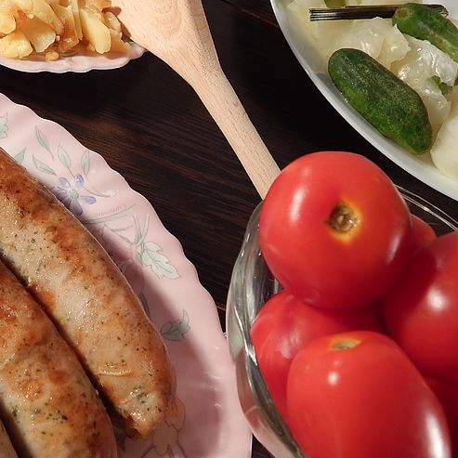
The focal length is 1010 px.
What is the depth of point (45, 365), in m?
0.37
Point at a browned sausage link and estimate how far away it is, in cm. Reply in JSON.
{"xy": [40, 256], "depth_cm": 40.0}
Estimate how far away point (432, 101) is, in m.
0.53
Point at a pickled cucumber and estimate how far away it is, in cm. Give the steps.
Position in the image: (382, 98)
Opposite edges: (333, 53), (431, 146)
Size in pixels = √((431 − 333)² + (146 − 53)²) = 135 px
True size ≈ 7.0 cm
Distance from the camera = focal length × true size ÷ size in pixels = 1010 × 7.0 ÷ 135 = 52.4 cm
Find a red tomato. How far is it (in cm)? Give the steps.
Position in the image: (446, 307)
Opposite edges: (438, 377), (451, 232)
Size in pixels = √((451 − 438)² + (377 − 232)²) = 146 px
True size ≈ 5.1 cm
Distance from the camera = focal length × true size ÷ size in pixels = 1010 × 5.1 ÷ 146 = 35.3 cm
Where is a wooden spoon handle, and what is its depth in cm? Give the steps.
Position in the image: (236, 127)
Opposite edges: (203, 73), (270, 184)
Size in pixels = √((270 − 203)² + (184 − 73)²) = 130 px
True size ≈ 5.9 cm
Distance from the camera = focal length × true size ÷ size in pixels = 1010 × 5.9 ÷ 130 = 45.8 cm
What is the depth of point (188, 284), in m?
0.44
